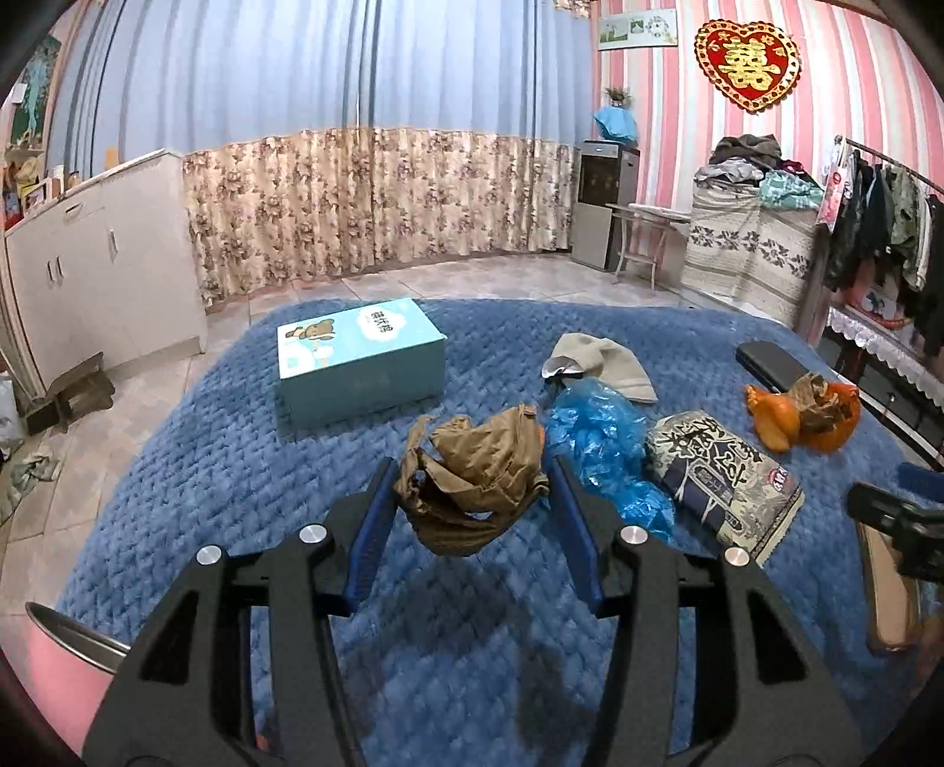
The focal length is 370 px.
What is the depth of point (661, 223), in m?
2.157
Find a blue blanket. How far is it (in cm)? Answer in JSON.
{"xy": [236, 472], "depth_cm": 17.9}
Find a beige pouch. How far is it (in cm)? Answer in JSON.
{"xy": [602, 360], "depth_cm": 26.3}
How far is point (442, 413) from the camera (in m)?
0.241
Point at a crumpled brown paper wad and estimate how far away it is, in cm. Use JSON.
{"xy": [478, 466], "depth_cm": 10.3}
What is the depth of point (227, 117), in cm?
127.3
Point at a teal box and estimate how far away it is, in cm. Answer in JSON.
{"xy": [360, 354], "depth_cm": 21.6}
